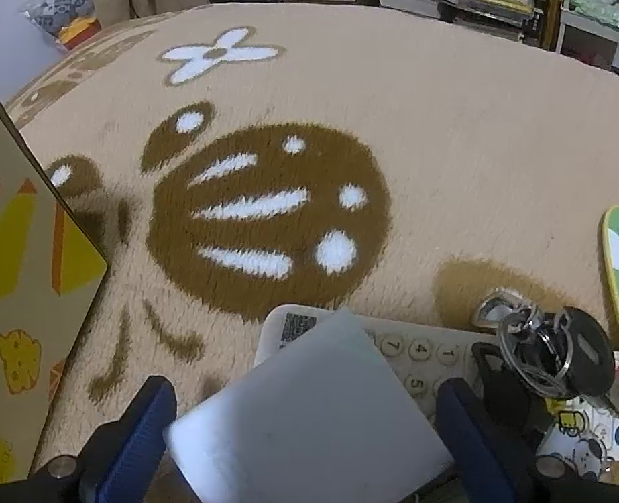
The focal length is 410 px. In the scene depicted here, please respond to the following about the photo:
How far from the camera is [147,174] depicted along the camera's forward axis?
21.1 cm

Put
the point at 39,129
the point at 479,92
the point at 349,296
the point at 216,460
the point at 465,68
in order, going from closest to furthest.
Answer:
the point at 216,460, the point at 349,296, the point at 479,92, the point at 465,68, the point at 39,129

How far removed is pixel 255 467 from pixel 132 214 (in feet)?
0.49

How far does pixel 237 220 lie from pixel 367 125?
0.09 meters

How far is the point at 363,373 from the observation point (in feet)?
0.31

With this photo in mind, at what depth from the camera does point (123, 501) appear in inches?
2.61

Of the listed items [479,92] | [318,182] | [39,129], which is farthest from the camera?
[39,129]

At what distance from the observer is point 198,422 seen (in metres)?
0.10

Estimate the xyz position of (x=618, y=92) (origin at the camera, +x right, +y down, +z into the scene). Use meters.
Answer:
(0.233, -0.123, 0.231)

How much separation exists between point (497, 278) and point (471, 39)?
0.23m

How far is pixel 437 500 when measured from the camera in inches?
3.79

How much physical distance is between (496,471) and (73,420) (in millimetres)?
156

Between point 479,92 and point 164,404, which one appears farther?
point 479,92

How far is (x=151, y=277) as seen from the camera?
0.18m

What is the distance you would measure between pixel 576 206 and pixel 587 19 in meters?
0.76

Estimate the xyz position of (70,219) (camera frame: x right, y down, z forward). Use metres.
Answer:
(-0.098, -0.014, 0.151)

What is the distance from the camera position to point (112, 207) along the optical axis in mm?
202

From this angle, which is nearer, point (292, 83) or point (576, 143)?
point (576, 143)

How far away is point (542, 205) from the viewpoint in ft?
0.57

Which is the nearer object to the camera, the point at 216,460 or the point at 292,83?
the point at 216,460

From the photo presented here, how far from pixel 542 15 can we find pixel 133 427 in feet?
3.37

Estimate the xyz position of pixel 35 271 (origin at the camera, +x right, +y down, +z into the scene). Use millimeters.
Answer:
(-104, 6, 132)

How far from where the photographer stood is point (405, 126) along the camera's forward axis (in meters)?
0.21
